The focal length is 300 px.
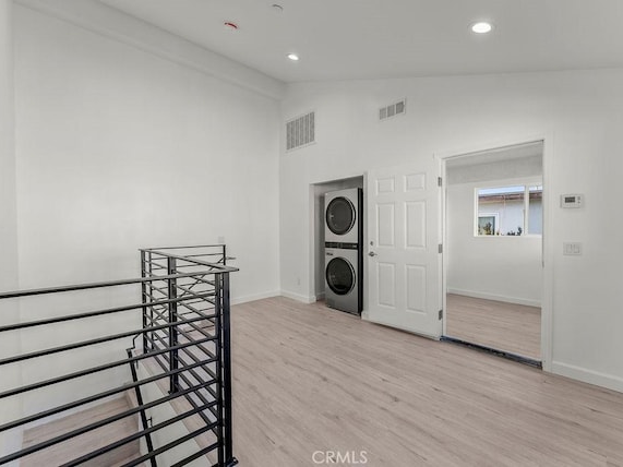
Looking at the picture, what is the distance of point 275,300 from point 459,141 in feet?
11.3

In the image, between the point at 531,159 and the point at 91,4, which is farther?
the point at 531,159

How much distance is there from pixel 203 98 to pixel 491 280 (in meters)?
5.43

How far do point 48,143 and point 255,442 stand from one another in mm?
3424

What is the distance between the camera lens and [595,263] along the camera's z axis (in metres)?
2.36

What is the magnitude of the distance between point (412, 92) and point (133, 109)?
3.32 metres

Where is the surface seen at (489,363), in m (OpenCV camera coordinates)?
(1.62, 1.19, 2.71)

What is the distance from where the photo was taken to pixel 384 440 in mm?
1776

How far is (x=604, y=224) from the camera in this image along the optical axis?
7.58 feet

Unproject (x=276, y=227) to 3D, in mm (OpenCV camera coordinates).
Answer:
(-610, -106, 5176)

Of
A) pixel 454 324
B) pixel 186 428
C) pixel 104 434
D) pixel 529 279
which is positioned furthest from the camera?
pixel 529 279

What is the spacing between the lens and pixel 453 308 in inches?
180

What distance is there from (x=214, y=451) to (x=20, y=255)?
2.71 m

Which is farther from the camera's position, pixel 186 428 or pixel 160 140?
pixel 160 140

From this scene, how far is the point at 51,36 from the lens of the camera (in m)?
3.03

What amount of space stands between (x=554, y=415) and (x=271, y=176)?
445 centimetres

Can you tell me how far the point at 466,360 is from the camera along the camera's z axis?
2.78 m

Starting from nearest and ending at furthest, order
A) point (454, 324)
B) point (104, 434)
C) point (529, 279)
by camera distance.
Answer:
1. point (104, 434)
2. point (454, 324)
3. point (529, 279)

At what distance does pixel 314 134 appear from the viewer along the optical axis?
4.58m

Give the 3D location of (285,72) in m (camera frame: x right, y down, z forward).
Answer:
(-0.38, -2.36, 4.35)

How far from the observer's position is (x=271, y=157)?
5.09 m

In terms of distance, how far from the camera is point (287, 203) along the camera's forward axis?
5.06 metres

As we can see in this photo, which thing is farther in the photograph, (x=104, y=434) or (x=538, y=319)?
(x=538, y=319)
